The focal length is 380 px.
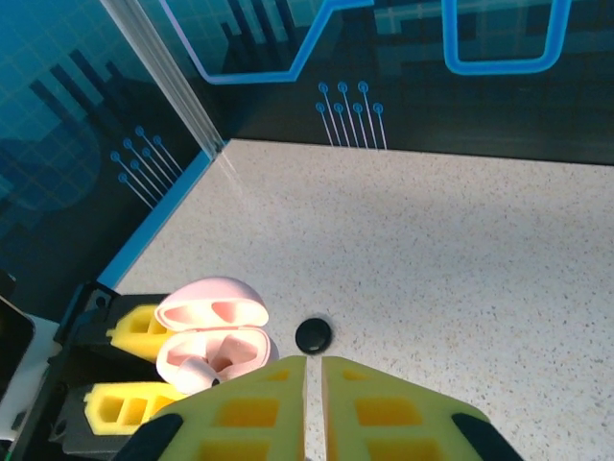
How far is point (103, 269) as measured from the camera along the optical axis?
0.740 meters

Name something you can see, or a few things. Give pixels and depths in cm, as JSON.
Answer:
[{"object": "open case", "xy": [213, 336], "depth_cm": 15.4}, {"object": "counter", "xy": [460, 249], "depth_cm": 50.7}]

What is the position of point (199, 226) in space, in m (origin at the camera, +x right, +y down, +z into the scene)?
(-0.207, -0.015, 0.713)

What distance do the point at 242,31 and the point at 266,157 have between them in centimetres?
24.0

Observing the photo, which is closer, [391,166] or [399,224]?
[399,224]

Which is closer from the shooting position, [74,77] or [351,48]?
[351,48]

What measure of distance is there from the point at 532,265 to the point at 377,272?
19.3 centimetres

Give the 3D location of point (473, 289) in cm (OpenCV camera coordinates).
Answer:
(20.6, 6.9, 46.8)

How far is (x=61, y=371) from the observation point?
0.164 m

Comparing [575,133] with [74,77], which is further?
[74,77]

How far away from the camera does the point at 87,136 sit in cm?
66.9

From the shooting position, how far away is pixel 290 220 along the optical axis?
2.114 ft

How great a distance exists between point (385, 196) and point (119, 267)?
52.2cm

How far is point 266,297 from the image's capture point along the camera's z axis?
56.1 cm

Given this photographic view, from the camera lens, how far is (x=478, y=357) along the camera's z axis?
0.418m

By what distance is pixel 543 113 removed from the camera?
49.8 centimetres

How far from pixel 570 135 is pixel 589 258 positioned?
0.174 meters

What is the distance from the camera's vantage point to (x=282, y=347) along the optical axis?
1.650ft
